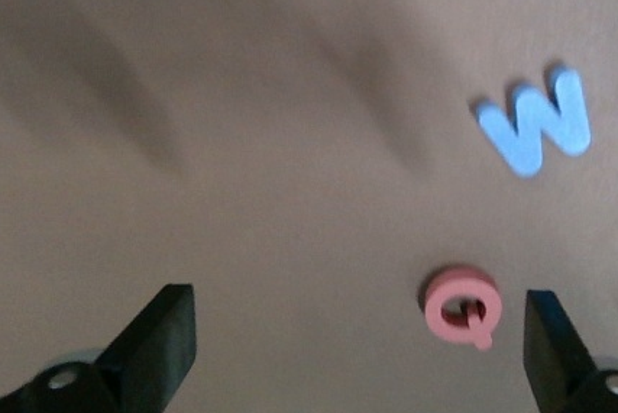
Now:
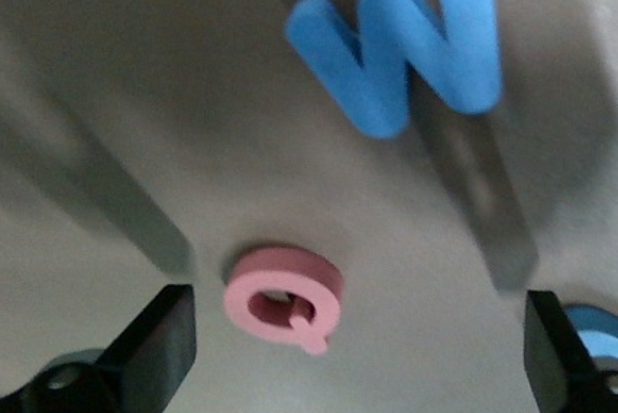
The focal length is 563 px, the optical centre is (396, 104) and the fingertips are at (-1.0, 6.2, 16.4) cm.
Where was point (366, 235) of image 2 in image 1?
[515, 245]
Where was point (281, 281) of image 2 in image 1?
[466, 286]
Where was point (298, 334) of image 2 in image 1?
[472, 333]
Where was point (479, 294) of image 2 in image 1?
[588, 285]
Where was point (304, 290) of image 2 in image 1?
[481, 290]
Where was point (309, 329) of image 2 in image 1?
[480, 327]
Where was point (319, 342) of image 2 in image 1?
[486, 338]
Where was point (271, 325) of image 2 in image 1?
[455, 327]
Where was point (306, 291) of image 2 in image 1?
[482, 291]
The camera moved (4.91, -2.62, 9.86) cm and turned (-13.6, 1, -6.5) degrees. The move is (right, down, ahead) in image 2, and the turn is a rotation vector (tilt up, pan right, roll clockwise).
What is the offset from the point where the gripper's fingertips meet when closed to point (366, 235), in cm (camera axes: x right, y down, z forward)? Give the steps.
Same point in image 1: (515, 245)
Lens distortion: small
Without the rotation = (515, 245) rotated by (13.6, -1, 6.5) degrees = (492, 120)
Parallax in x = 492 - 366 = 126 px
Pixels from centre = 492 - 396 = 96 px
Depth = (focal length * move right - pixels from centre * move ahead) / parallax = (563 * 4.91 - 96 * 9.86) / 126 = (2764.33 - 946.56) / 126 = 1817.77 / 126 = 14.4 cm
Right of the camera = (x - centre x) * depth / focal length = (366 - 396) * 14.4 / 563 = -0.8 cm
Down from the camera = (y - centre y) * depth / focal length = (235 - 104) * 14.4 / 563 = 3.4 cm
Offset = (right, down, depth) - fingertips = (-0.8, 3.4, 14.4) - (-1.0, 6.2, 16.4) = (0.2, -2.8, -2.0) cm
Would closing now pinch that exact spot? no
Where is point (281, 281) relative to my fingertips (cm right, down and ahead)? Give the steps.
Same point in image 1: (466, 286)
Lens distortion: small
Without the rotation = (466, 286) rotated by (13.6, -1, 6.5) degrees = (440, 152)
Parallax in x = 440 - 281 = 159 px
Pixels from centre = 440 - 396 = 44 px
Depth = (focal length * move right - pixels from centre * move ahead) / parallax = (563 * 4.91 - 44 * 9.86) / 159 = (2764.33 - 433.84) / 159 = 2330.49 / 159 = 14.7 cm
Right of the camera = (x - centre x) * depth / focal length = (281 - 396) * 14.7 / 563 = -3.0 cm
Down from the camera = (y - centre y) * depth / focal length = (281 - 104) * 14.7 / 563 = 4.6 cm
Offset = (right, down, depth) - fingertips = (-3.0, 4.6, 14.7) - (-1.0, 6.2, 16.4) = (-2.0, -1.6, -1.7) cm
Would closing now pinch that exact spot? maybe
